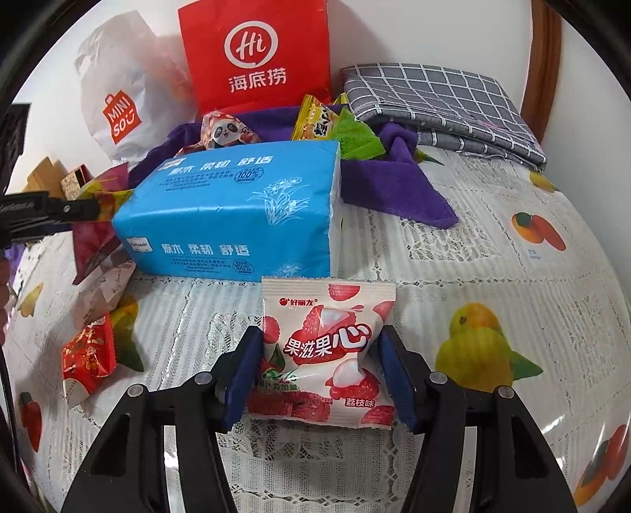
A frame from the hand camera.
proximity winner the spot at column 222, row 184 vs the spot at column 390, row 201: The spot at column 222, row 184.
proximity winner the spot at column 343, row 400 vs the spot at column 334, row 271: The spot at column 343, row 400.
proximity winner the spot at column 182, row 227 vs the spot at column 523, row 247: The spot at column 182, row 227.
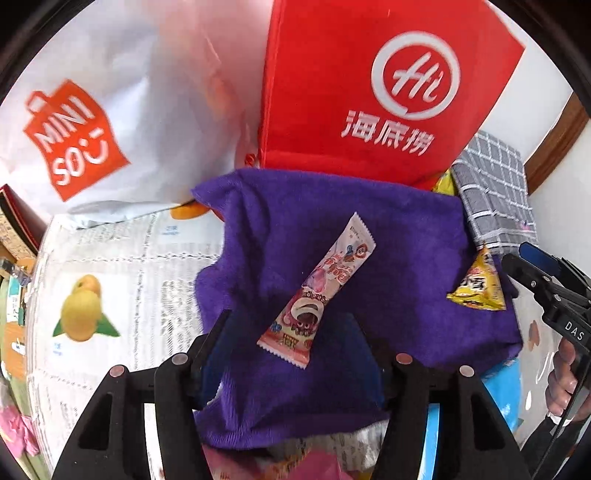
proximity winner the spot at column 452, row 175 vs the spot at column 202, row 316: The spot at column 202, row 316.
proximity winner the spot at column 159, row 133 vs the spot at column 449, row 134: The spot at column 159, row 133.
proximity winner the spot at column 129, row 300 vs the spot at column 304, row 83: The spot at column 304, row 83.
